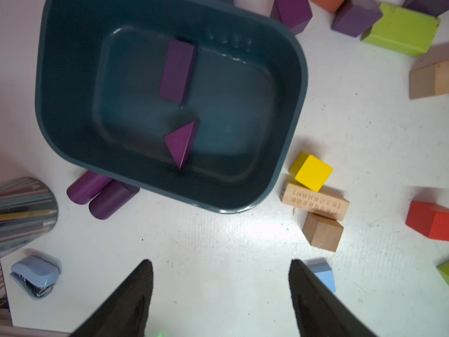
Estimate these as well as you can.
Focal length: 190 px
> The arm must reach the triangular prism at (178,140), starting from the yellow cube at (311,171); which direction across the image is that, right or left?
Left
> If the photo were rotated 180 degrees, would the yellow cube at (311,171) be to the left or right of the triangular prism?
Left
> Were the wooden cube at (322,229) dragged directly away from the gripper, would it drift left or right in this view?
Right
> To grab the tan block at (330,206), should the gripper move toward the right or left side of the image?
Right
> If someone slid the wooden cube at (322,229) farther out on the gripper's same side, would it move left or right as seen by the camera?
Right
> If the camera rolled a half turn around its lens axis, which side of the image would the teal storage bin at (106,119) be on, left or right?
Right
